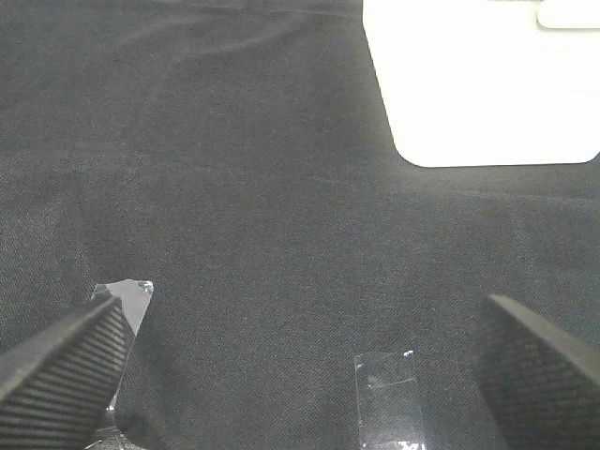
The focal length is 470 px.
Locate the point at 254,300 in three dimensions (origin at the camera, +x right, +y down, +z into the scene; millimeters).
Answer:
(-37, 75, 384)

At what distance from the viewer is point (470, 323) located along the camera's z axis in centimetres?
38.3

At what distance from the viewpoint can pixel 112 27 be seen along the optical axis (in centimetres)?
54.3

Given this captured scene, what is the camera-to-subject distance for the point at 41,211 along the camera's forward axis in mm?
402

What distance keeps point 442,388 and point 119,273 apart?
10.49 inches

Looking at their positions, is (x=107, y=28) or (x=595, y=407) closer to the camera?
(x=595, y=407)

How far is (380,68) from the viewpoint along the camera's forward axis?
520mm

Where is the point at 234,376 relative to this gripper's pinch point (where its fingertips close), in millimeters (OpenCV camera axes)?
(-48, 92, 226)

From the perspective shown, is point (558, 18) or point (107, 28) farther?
point (107, 28)

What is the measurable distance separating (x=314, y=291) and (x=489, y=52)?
238mm

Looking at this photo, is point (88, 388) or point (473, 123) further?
point (473, 123)

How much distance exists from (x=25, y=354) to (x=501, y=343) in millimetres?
98

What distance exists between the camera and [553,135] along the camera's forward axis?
464 mm

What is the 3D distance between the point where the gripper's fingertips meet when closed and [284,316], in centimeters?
26.3

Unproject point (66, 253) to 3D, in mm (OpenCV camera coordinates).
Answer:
(-190, 36, 384)

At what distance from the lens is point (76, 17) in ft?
1.791

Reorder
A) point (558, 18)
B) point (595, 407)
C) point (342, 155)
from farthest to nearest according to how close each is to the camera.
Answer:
1. point (342, 155)
2. point (558, 18)
3. point (595, 407)

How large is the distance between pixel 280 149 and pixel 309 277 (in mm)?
145

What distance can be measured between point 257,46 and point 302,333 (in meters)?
0.340

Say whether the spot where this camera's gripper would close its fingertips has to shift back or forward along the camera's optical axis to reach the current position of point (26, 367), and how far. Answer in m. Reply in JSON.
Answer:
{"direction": "back", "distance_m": 0.038}

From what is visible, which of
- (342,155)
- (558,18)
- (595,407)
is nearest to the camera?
(595,407)

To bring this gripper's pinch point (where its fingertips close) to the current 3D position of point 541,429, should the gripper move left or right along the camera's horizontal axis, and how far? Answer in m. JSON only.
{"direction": "right", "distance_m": 0.047}

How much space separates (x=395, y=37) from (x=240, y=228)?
231 millimetres

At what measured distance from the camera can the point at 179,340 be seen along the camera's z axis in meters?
0.360

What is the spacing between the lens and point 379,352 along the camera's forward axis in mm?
363

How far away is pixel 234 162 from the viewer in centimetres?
46.3

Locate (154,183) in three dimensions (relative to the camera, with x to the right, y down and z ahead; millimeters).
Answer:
(-137, -24, 440)
